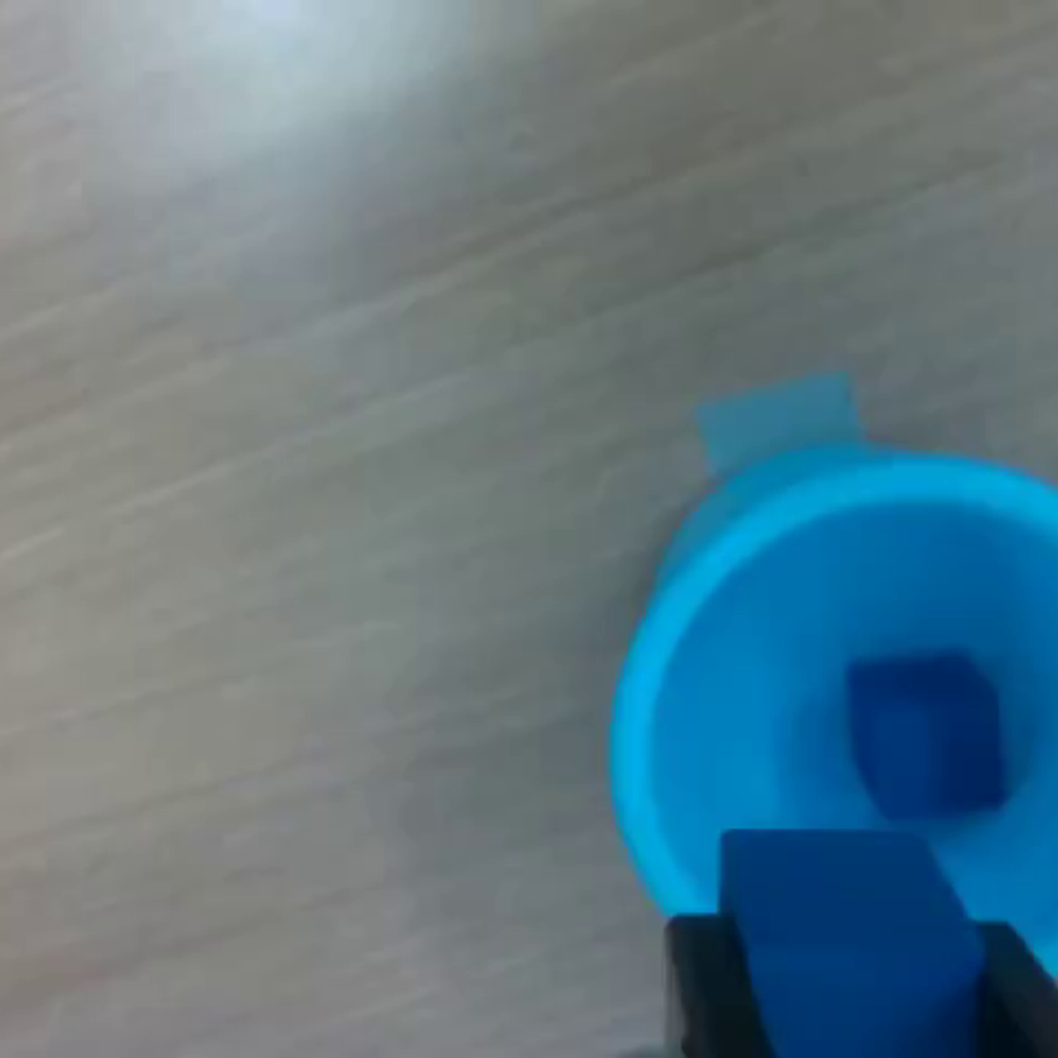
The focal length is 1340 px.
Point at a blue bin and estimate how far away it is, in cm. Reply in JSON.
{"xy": [827, 560], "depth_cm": 29.3}
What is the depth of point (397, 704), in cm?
30.9
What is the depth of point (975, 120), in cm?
27.8
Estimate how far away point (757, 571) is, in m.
0.29
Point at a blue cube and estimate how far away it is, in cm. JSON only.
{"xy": [924, 717], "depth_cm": 27.4}
